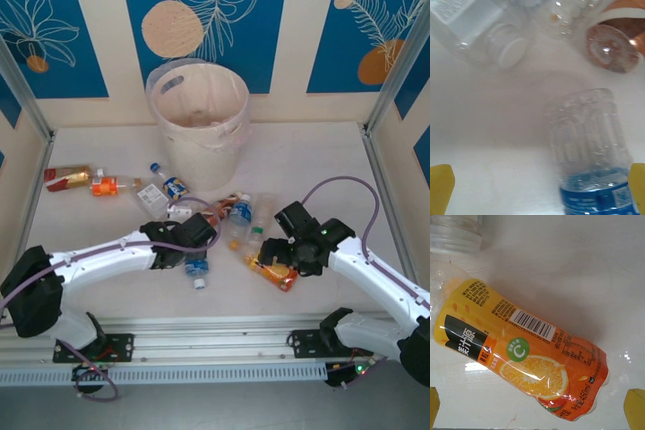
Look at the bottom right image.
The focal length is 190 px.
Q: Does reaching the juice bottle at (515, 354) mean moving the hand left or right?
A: The juice bottle at (515, 354) lies to the gripper's left.
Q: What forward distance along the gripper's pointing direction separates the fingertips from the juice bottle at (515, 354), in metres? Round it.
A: Measured along the approach axis, the fingertips are short of the juice bottle at (515, 354) by 0.04 metres.
